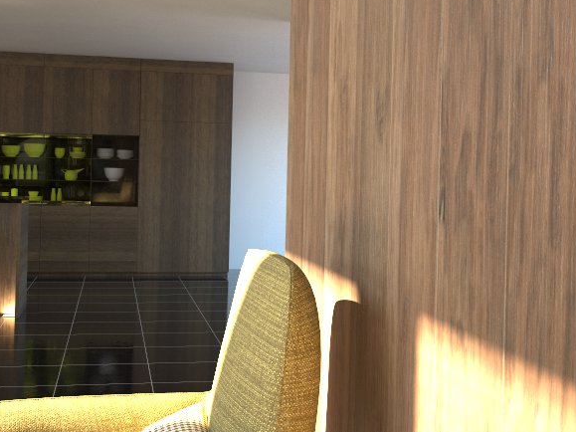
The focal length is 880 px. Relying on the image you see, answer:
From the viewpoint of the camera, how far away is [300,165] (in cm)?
286

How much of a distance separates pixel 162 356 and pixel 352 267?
425 cm

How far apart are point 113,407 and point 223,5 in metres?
5.37

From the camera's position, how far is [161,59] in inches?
428

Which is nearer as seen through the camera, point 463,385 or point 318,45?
point 463,385

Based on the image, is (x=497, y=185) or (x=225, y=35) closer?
(x=497, y=185)

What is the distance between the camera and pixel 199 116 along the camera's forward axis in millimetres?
11023

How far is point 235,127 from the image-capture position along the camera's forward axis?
473 inches

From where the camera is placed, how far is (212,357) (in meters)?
6.26

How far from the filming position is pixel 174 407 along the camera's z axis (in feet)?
8.09

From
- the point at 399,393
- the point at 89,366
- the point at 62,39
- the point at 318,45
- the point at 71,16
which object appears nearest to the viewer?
the point at 399,393

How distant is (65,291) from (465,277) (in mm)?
8481

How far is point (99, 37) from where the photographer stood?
9.22 m

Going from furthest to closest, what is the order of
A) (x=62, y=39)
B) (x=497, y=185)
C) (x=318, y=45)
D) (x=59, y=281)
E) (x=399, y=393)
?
(x=59, y=281) > (x=62, y=39) > (x=318, y=45) > (x=399, y=393) > (x=497, y=185)

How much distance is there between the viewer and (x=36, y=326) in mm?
7346

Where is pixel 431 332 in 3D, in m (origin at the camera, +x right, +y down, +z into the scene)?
(0.27, 0.22, 1.68)

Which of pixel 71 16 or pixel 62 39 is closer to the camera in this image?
pixel 71 16

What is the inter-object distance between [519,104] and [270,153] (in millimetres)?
10839

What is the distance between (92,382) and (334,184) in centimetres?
350

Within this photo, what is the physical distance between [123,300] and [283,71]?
4281 mm

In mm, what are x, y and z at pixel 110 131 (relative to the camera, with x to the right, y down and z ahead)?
(-2168, -1032, 10823)

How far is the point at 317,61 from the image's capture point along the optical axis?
264 centimetres

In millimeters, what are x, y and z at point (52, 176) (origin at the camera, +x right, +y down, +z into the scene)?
(-2953, -496, 11120)
